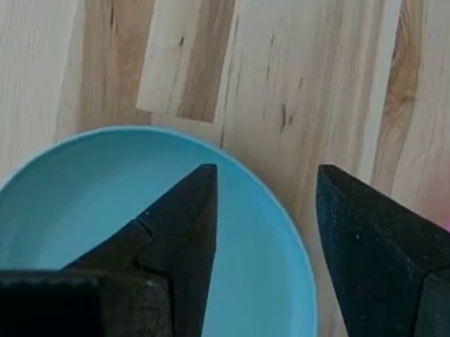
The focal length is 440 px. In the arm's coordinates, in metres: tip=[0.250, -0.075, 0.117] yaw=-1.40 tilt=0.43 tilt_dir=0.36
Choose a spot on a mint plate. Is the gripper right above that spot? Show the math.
Mint plate: at (95, 205)
Going straight down, the gripper lands at: (272, 160)
Error right in the picture ≈ -0.098 m
Error up in the picture ≈ -0.025 m
Picture right, in the arm's axes = (cos(yaw), sin(yaw)) = (cos(-1.40), sin(-1.40)) = (0.170, -0.985)
Picture up, in the arm's axes = (-sin(yaw), cos(yaw)) = (0.985, 0.170)
Move = error right × picture right + error up × picture up = -0.098 × (0.170, -0.985) + (-0.025) × (0.985, 0.170) = (-0.041, 0.092) m
New position = tip + move = (0.250, -0.075) + (-0.041, 0.092) = (0.209, 0.017) m
Distance to move = √((-0.041)² + 0.092²) = 0.101 m
Lined up (within 0.02 m)? 0.101 ≥ 0.02, so no
